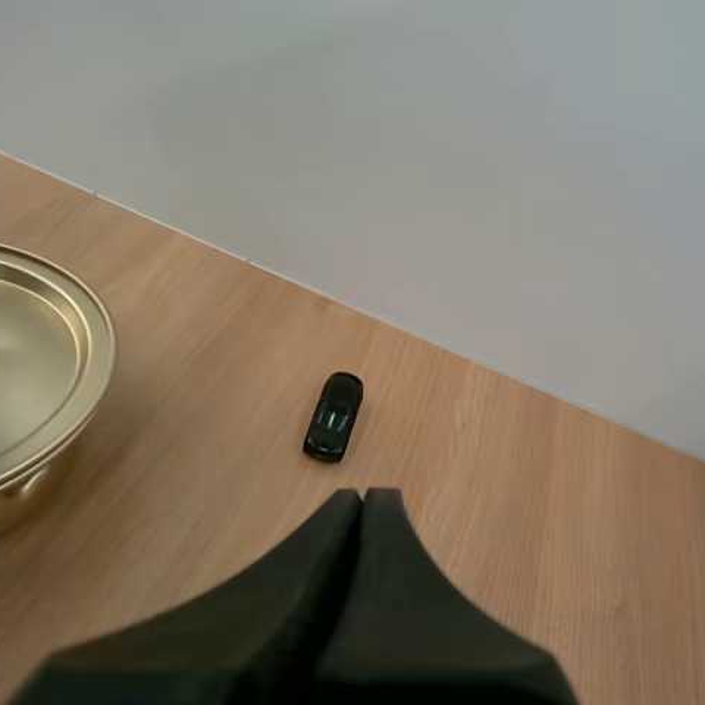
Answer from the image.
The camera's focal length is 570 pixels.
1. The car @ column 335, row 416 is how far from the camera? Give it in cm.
Around 37.5 cm
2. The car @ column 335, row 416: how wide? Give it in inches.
Around 1.1 in
